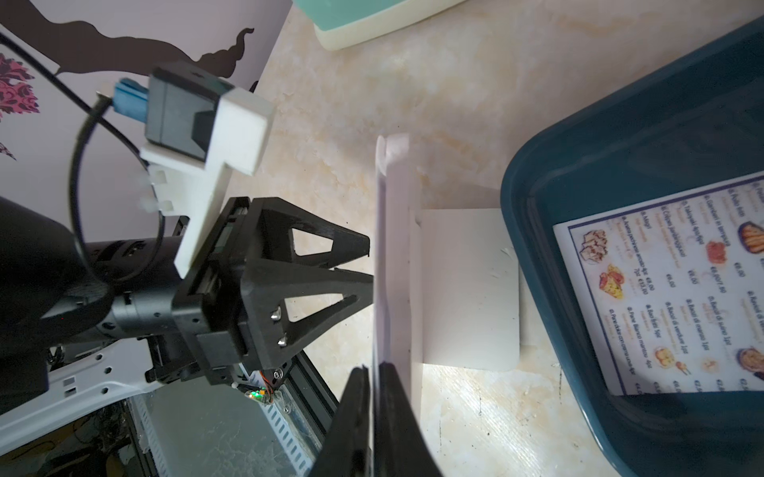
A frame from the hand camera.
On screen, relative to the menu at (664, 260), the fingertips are lower.
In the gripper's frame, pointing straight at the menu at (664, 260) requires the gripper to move down.
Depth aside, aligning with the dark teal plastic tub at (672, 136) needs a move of 9.5 inches right and 2.1 inches up.
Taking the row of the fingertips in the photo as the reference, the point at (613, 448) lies below it.
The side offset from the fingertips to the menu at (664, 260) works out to 9.2 inches right.
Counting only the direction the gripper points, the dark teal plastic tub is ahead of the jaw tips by 6.4 inches.
